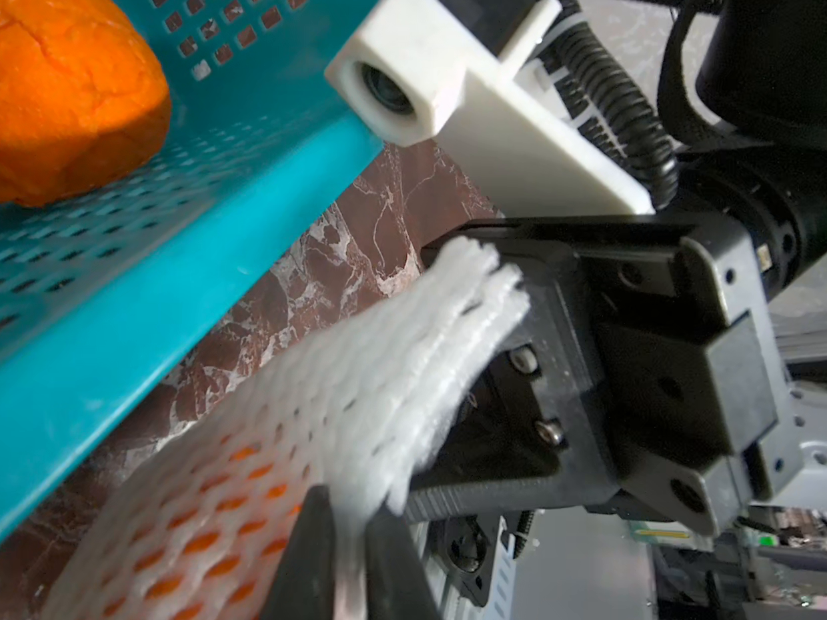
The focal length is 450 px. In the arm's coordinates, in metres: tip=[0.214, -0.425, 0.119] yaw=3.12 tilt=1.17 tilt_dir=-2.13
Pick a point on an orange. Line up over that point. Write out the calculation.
Orange: at (197, 546)
Spot straight below the gripper: (119, 497)
Error right in the image: about -0.025 m, after correcting for the viewing angle (in raw pixels, the point is right of the landing spot)
Error up in the image: about -0.006 m
Image right, in the arm's axes = (cos(yaw), sin(yaw)) = (cos(3.12), sin(3.12)) = (-1.000, 0.022)
Image up, in the arm's axes = (-sin(yaw), cos(yaw)) = (-0.022, -1.000)
Move = error right * image right + error up * image up = -0.025 * (-1.000, 0.022) + (-0.006) * (-0.022, -1.000) = (0.025, 0.005) m
New position = tip + move = (0.214, -0.425) + (0.025, 0.005) = (0.239, -0.420) m
Length of the move = sqrt(0.025^2 + 0.005^2) = 0.025 m
Lined up before the move (within 0.02 m)? 0.025 >= 0.02, so no
